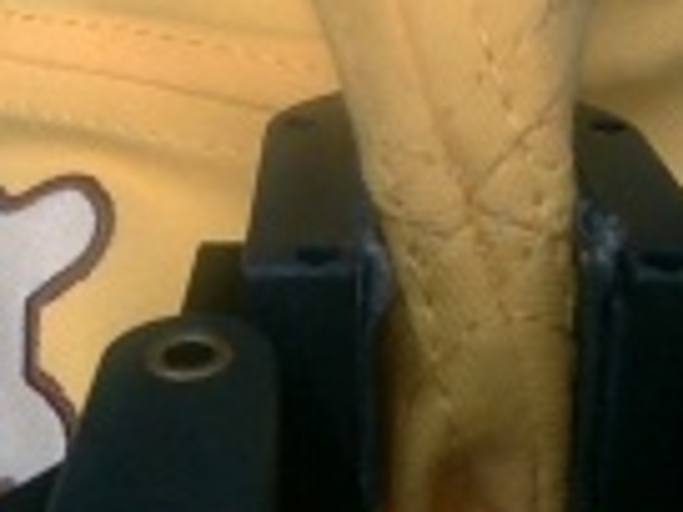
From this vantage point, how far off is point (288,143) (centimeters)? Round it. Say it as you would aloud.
ten centimetres
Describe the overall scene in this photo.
A close-up shows a yellow, stitched strip of fabric passing between two dark gripper jaws. More yellow fabric fills the background, with a white shape outlined in brown at the left. A dark rounded part with a metal-rimmed hole sits in the lower left.
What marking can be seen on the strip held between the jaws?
It has lines of stitching that cross each other.
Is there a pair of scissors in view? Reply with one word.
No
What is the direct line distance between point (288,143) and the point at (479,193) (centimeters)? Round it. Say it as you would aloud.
two centimetres
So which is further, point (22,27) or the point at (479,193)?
point (22,27)
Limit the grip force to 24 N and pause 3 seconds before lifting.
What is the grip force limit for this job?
24 N
